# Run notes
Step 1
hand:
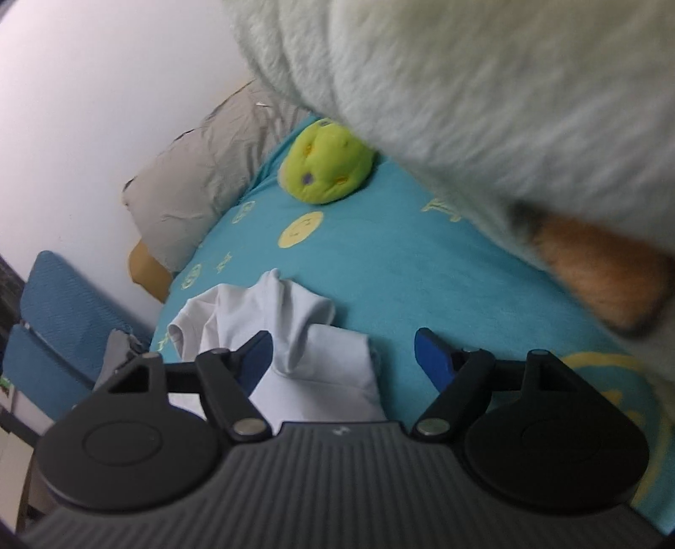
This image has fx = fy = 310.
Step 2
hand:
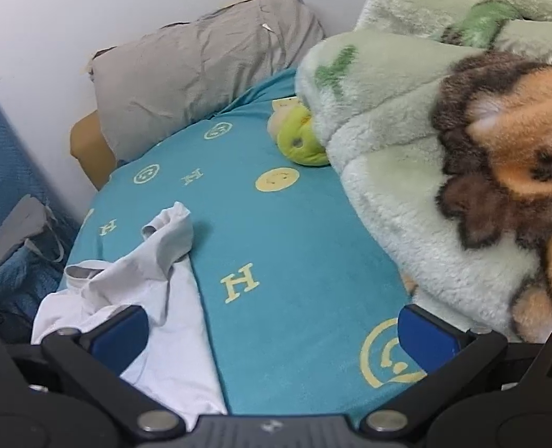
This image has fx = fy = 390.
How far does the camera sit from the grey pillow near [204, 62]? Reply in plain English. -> Roughly 0.966 meters.
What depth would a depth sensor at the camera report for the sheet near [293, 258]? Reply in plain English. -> 0.443 meters from the camera.
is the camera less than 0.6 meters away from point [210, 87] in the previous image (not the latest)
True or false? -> false
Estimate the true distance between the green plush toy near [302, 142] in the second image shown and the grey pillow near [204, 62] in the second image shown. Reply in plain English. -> Roughly 0.535 meters.
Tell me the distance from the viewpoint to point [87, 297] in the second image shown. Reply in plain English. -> 0.495 meters, roughly.
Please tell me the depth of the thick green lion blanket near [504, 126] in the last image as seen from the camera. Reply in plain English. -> It's roughly 0.158 meters from the lens.
